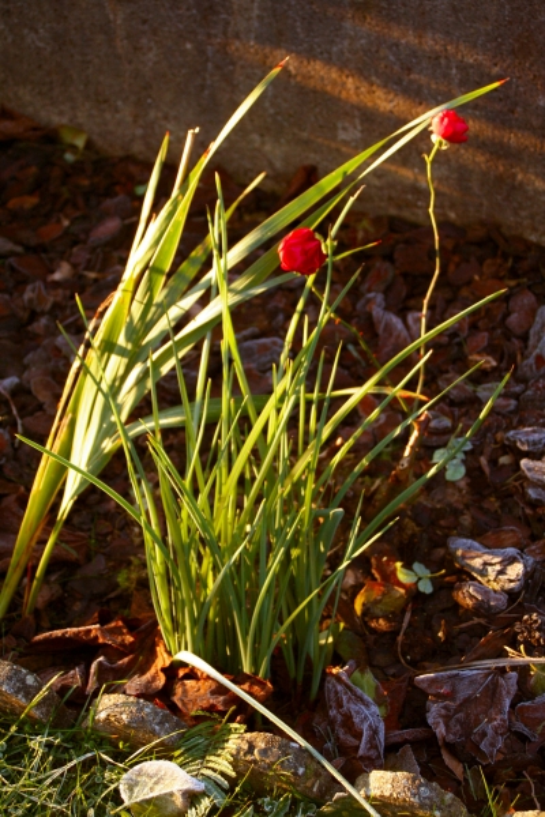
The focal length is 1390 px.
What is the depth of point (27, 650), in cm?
140.4
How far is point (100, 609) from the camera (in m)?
1.44
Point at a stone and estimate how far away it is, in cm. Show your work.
Location: (279, 767)
Opposite edges: (229, 746), (344, 790)
Size in pixels = sqrt((344 - 229)^2 + (790 - 746)^2) = 123 px
Real size: about 10.9 cm
Depth = focal length * real size / size in pixels = 1390 * 10.9 / 123 = 123.2 cm
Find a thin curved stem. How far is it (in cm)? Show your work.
Location: (438, 259)
Opposite edges: (418, 392), (438, 139)
Size in pixels = sqrt((438 - 418)^2 + (392 - 139)^2) = 254 px
Real size: about 24.6 cm
Depth = focal length * real size / size in pixels = 1390 * 24.6 / 254 = 134.6 cm
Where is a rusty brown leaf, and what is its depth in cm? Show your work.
Location: (470, 707)
Opposite edges: (414, 680), (508, 727)
Size in pixels = sqrt((508 - 414)^2 + (727 - 680)^2) = 105 px
Real size: about 10.0 cm
Depth = focal length * real size / size in pixels = 1390 * 10.0 / 105 = 132.4 cm
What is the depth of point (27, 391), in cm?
170.2
